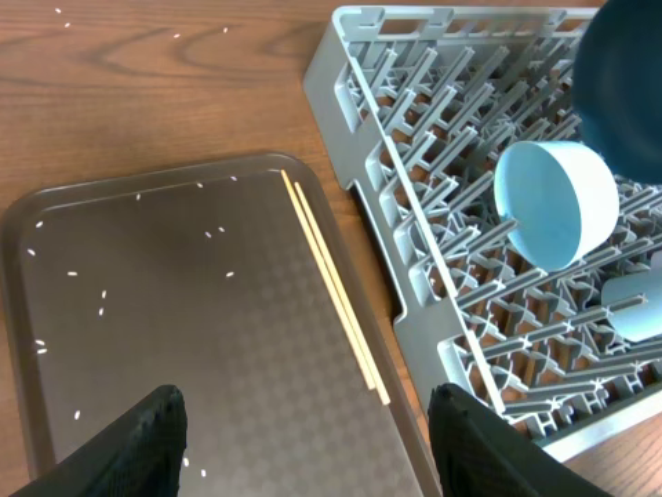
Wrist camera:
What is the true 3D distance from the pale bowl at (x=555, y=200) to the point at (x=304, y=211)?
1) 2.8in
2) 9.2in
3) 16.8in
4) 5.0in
2
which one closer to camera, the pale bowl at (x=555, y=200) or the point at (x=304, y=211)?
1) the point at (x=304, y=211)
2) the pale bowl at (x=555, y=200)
2
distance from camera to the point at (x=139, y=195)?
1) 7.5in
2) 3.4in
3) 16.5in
3
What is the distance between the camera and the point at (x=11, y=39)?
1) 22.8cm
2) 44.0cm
2
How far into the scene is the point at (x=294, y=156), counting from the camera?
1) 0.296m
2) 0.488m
2
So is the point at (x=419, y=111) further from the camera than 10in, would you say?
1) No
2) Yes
2
